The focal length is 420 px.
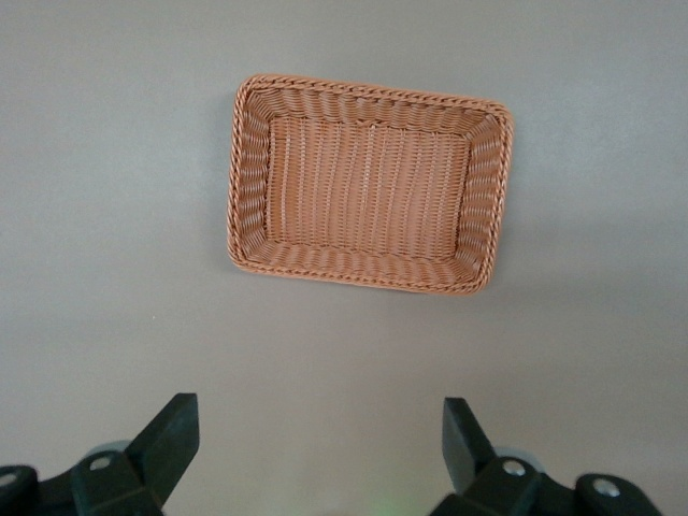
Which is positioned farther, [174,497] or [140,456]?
[174,497]

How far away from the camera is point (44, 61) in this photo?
0.500 m

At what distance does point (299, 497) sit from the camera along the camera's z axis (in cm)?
59.5

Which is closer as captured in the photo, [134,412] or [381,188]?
[381,188]

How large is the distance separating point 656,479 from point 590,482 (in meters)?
0.672

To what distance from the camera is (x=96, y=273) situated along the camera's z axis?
54.1 centimetres

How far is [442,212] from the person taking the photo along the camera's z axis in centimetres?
52.1

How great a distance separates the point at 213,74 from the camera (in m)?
0.501

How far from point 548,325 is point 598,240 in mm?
127

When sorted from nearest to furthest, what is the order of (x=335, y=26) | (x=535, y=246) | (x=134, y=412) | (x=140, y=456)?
1. (x=140, y=456)
2. (x=335, y=26)
3. (x=535, y=246)
4. (x=134, y=412)

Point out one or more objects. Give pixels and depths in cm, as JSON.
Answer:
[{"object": "table", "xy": [319, 415], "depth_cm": 57.4}]

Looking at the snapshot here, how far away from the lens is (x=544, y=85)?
1.654 feet

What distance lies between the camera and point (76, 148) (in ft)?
1.694

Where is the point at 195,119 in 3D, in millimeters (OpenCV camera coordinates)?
(-187, -175, 509)

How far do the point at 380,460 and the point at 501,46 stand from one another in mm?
563

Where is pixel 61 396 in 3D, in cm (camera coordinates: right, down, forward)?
(-39.3, 18.4, 56.9)

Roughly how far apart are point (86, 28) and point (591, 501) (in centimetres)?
63.8

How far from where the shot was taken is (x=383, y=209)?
523mm
